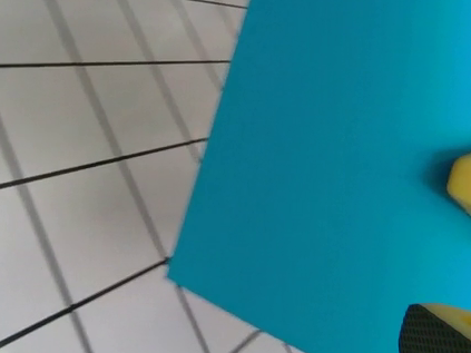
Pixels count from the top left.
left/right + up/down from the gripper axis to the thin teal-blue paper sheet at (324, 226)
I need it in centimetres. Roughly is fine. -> 6 cm to the right / 4 cm down
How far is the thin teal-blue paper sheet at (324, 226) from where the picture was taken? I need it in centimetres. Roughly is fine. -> 20 cm
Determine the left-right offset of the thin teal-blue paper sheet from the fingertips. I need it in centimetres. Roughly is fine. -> 6 cm to the right
